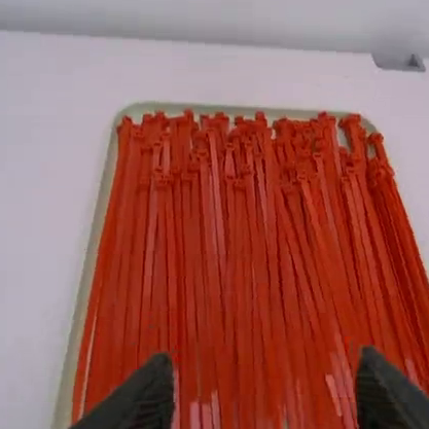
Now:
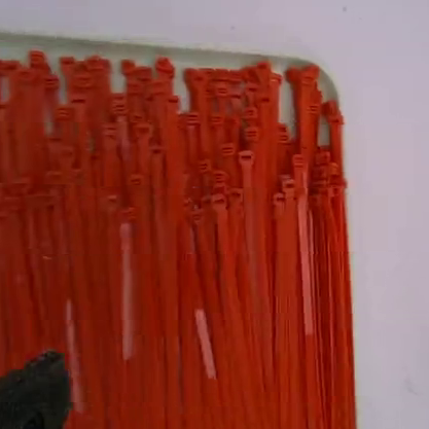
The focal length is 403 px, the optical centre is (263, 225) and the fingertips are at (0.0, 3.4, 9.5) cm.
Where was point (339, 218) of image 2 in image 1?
[393, 192]
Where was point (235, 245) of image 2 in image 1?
[316, 204]
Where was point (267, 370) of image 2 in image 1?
[354, 291]
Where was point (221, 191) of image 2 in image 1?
[303, 173]
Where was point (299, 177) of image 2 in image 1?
[358, 169]
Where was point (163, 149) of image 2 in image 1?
[262, 154]
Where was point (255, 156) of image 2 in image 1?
[324, 156]
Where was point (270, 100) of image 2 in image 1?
[329, 127]
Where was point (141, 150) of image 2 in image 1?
[248, 155]
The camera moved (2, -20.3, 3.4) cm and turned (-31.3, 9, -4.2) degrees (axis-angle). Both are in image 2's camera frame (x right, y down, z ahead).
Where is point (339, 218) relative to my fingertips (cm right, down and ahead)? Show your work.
In image 1: (393, 192)
Lens distortion: small
Corrected for the turn = (393, 192) rotated by (31.3, -9, 4.2) degrees = (356, -50)
Disparity in y = -50 - 218 = -268 px
Pixels from centre = -50 - 225 = -275 px
Depth = (focal length * move down - pixels from centre * move ahead) / disparity = (403 * (-20.3) - (-275) * 3.4) / (-268) = (-8180.9 - (-935)) / (-268) = -7245.9 / (-268) = 27.0 cm
Right of the camera = (x - centre x) * depth / focal length = (339 - 263) * 27.0 / 403 = 5.1 cm
Down from the camera = (y - centre y) * depth / focal length = (218 - 225) * 27.0 / 403 = -0.5 cm
Offset = (right, down, depth) - fingertips = (5.1, -0.5, 27.0) - (0.0, 3.4, 9.5) = (5.1, -3.9, 17.5) cm
Between the fingers? no
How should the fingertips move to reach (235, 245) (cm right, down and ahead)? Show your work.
In image 1: (316, 204)
Lens distortion: small
Corrected for the turn = (316, 204) rotated by (31.3, -9, 4.2) degrees = (266, -46)
Disparity in y = -46 - 245 = -291 px
Pixels from centre = -46 - 225 = -271 px
Depth = (focal length * move down - pixels from centre * move ahead) / disparity = (403 * (-20.3) - (-271) * 3.4) / (-291) = (-8180.9 - (-921.4)) / (-291) = -7259.5 / (-291) = 24.9 cm
Right of the camera = (x - centre x) * depth / focal length = (235 - 263) * 24.9 / 403 = -1.7 cm
Down from the camera = (y - centre y) * depth / focal length = (245 - 225) * 24.9 / 403 = 1.2 cm
Offset = (right, down, depth) - fingertips = (-1.7, 1.2, 24.9) - (0.0, 3.4, 9.5) = (-1.7, -2.2, 15.4) cm
Between the fingers? no
